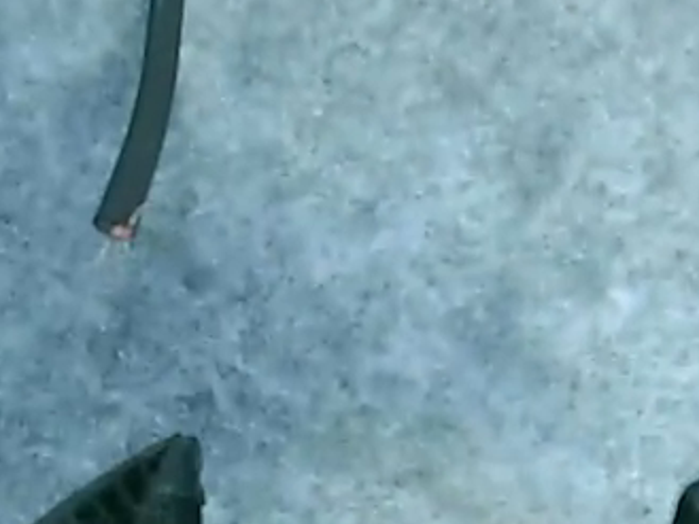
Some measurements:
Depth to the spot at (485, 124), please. 15.8 cm
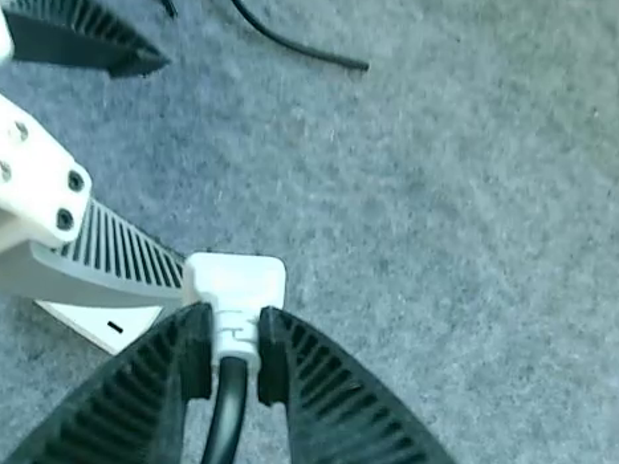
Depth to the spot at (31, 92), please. 25.8 cm
